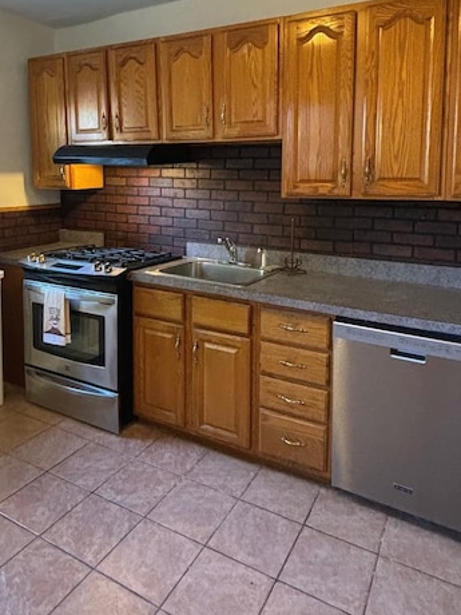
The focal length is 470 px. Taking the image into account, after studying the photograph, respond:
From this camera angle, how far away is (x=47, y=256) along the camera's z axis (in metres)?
3.05

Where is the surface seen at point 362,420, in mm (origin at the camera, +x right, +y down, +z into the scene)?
(573, 458, 2198)

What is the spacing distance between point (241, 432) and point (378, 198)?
1.37m

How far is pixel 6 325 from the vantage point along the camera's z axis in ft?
10.5

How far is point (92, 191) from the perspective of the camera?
349cm

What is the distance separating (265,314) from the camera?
2331mm

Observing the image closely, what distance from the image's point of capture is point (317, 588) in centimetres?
192

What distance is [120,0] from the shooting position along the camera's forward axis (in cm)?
270

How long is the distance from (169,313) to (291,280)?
698 mm

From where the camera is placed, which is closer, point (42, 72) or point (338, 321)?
point (338, 321)

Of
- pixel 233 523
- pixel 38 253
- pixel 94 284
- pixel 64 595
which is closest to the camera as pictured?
pixel 64 595

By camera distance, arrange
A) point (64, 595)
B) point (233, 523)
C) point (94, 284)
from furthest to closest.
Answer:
point (94, 284) → point (233, 523) → point (64, 595)

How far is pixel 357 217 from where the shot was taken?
2555 mm

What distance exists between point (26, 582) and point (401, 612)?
1.32 meters

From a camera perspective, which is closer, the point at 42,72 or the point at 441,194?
the point at 441,194

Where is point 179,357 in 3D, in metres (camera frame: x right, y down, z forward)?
(-0.28, 0.24, 2.64)

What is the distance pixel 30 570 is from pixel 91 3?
3068 mm

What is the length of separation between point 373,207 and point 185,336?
1.24 m

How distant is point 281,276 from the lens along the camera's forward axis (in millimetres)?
2624

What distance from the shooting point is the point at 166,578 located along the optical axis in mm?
1930

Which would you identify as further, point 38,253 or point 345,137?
point 38,253

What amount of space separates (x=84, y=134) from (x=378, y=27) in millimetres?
1950

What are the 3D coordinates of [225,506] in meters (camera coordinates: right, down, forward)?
(-0.03, 0.85, 2.31)
